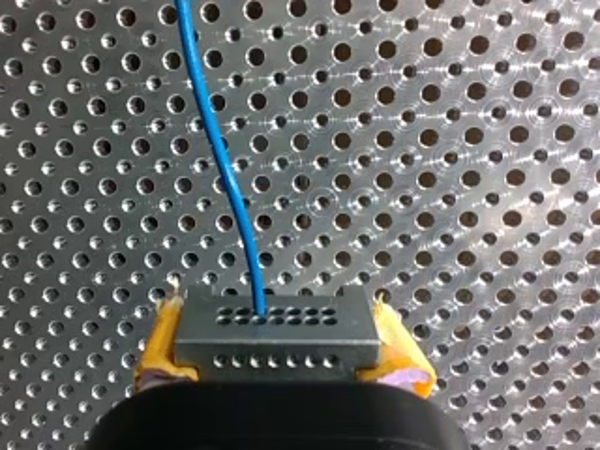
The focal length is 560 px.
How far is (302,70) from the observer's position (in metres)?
0.266

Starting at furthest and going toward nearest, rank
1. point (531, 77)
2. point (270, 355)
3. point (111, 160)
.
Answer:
point (111, 160), point (531, 77), point (270, 355)

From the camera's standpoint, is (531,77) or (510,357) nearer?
(531,77)

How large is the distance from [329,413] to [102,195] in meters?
0.239

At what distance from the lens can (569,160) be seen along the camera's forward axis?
27.0 cm

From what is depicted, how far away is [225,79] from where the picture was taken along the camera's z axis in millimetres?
269

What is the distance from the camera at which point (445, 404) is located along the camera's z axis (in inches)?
12.08

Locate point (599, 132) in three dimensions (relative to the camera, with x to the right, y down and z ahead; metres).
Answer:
(0.135, -0.042, 0.266)

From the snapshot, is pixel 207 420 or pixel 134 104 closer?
pixel 207 420

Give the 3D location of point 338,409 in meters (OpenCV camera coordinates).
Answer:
(0.005, 0.026, 0.079)

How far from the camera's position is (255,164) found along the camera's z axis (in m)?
0.279

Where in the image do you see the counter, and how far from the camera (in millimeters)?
(479, 141), 271 millimeters

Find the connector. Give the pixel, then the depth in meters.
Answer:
[278,325], 0.116 meters

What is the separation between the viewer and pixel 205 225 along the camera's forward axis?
0.289 m

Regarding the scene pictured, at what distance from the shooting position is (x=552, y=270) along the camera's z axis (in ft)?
0.933

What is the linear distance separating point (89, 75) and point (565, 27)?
0.718ft

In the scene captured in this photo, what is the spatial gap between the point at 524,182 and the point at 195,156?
0.519 feet

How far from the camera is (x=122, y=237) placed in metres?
0.293

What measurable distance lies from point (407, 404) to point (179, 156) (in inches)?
8.70
